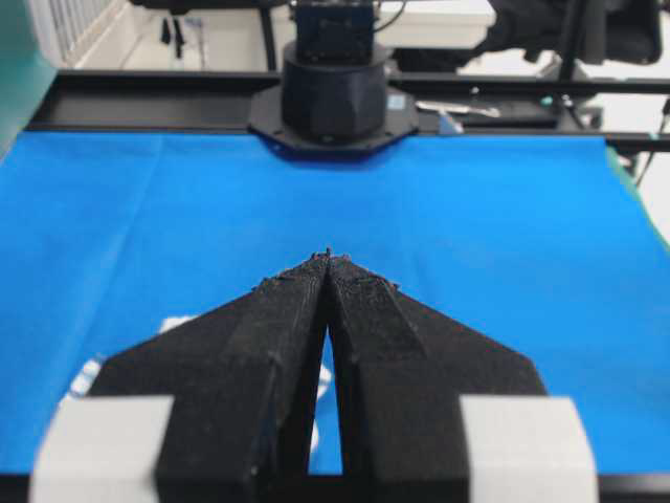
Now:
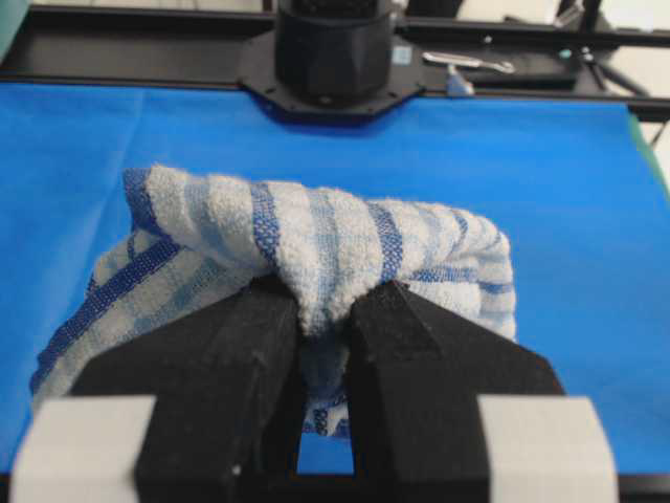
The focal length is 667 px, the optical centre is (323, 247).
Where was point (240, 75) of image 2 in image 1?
[250, 121]
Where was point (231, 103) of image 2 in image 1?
[242, 144]
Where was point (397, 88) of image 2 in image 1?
[392, 128]
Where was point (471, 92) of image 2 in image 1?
[461, 131]
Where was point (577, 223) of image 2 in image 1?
[561, 236]
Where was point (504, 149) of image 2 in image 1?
[491, 177]
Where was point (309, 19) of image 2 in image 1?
[311, 67]
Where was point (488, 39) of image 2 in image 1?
[475, 90]
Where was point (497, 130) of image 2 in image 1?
[485, 162]
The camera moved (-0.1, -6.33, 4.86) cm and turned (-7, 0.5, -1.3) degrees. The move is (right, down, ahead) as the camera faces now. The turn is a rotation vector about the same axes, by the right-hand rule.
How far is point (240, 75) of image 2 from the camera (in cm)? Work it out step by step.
Match in image 1: (250, 121)
Lens distortion: small
Without the rotation = (250, 121) rotated by (7, -0.5, 1.3) degrees = (246, 32)
Shift in y = 32 − 75 = -43 px
Pixels from centre = 32 − 247 = -215 px
Depth = (focal length × move down − pixels from centre × move ahead) ÷ shift = (667 × (-6.33) − (-215) × 4.86) ÷ (-43) = (-4222.11 − (-1044.9)) ÷ (-43) = -3177.21 ÷ (-43) = 73.9 cm
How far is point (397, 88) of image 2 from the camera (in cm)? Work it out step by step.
Match in image 1: (392, 128)
Lens distortion: small
Without the rotation = (392, 128) rotated by (7, -0.5, 1.3) degrees = (392, 43)
Shift in y = 43 − 88 = -45 px
Pixels from centre = 43 − 247 = -204 px
Depth = (focal length × move down − pixels from centre × move ahead) ÷ shift = (667 × (-6.33) − (-204) × 4.86) ÷ (-45) = (-4222.11 − (-991.44)) ÷ (-45) = -3230.67 ÷ (-45) = 71.8 cm
